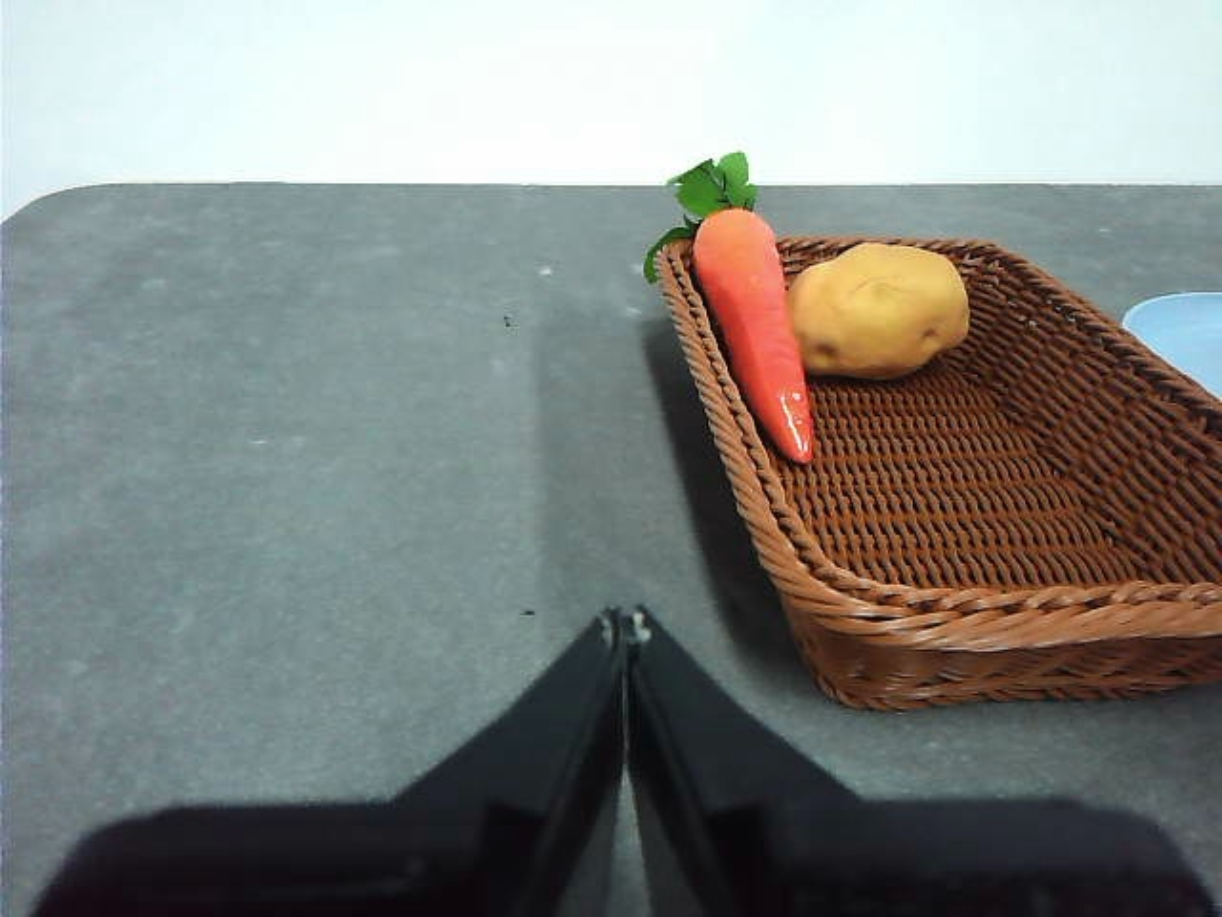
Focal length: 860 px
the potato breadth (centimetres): 8.5
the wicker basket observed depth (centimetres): 21.8
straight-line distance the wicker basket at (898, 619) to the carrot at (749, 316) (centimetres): 20.3
